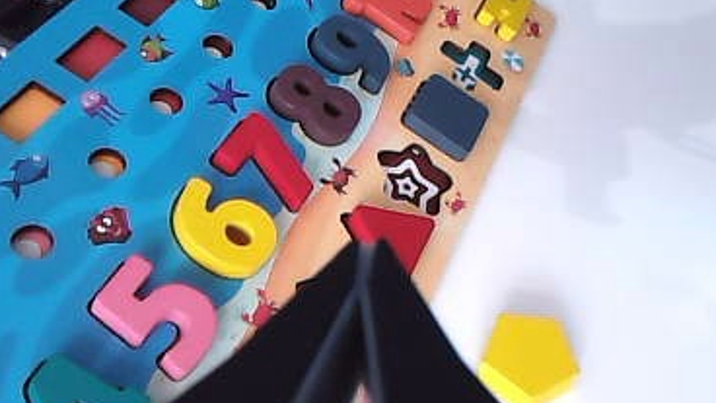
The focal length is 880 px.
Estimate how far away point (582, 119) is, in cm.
44.6
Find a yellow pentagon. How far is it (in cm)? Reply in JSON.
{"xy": [526, 366], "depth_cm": 32.8}
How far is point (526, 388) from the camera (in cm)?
32.1
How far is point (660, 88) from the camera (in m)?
0.47
